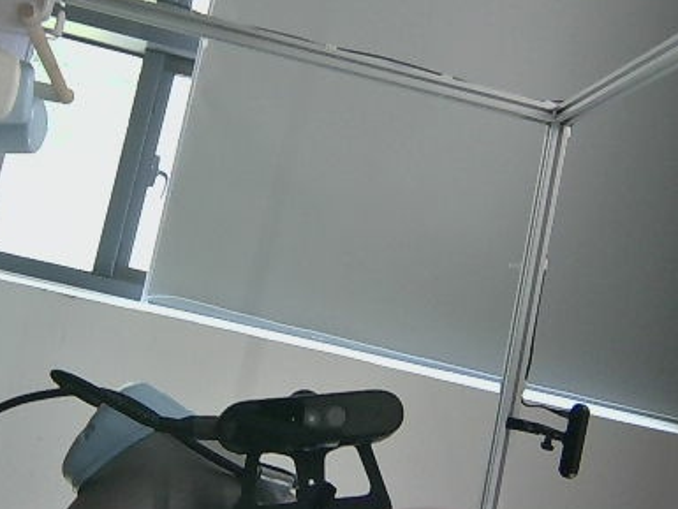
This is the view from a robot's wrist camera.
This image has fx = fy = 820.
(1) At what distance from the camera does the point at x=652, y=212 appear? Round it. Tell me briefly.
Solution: The point at x=652, y=212 sits about 9 ft away.
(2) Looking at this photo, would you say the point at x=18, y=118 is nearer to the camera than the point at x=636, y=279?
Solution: Yes
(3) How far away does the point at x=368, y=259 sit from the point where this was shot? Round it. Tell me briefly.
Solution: 9 ft from the camera.
